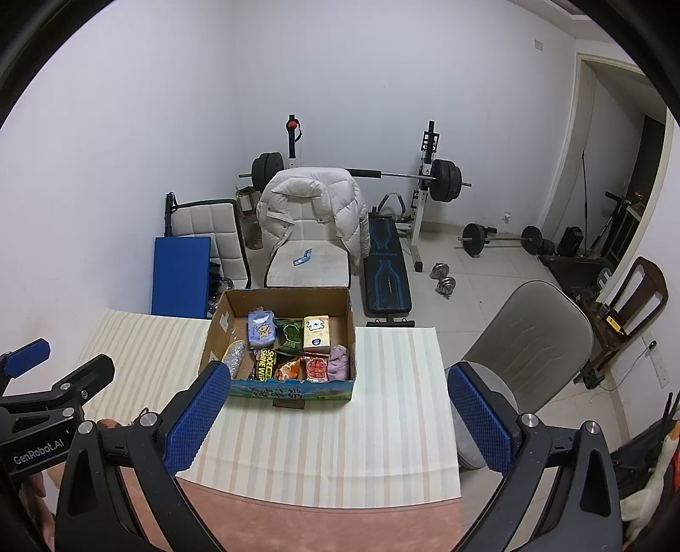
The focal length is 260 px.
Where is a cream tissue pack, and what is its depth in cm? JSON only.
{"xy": [317, 334], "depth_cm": 62.1}
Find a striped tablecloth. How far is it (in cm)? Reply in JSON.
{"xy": [395, 403], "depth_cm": 55.3}
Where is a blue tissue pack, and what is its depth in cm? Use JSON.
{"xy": [259, 328], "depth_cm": 65.0}
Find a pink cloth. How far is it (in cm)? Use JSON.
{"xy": [338, 360], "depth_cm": 56.5}
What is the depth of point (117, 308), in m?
0.78
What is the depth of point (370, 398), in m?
0.56
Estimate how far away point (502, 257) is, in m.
2.14
